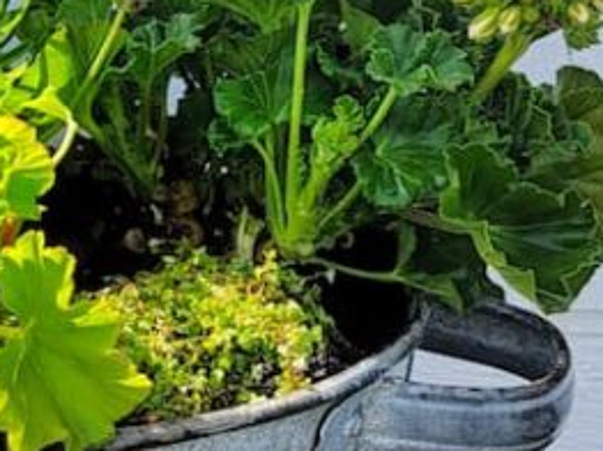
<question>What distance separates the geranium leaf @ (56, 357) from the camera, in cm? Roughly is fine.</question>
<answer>Maybe 125 cm.</answer>
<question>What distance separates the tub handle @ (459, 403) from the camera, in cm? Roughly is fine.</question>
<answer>Maybe 141 cm.</answer>
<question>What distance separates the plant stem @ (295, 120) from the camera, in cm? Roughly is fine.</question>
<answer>Maybe 142 cm.</answer>
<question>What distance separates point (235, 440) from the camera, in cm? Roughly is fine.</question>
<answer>Maybe 132 cm.</answer>
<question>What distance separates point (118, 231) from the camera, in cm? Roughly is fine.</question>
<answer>Maybe 156 cm.</answer>
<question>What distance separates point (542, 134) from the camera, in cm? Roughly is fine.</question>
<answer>Maybe 147 cm.</answer>
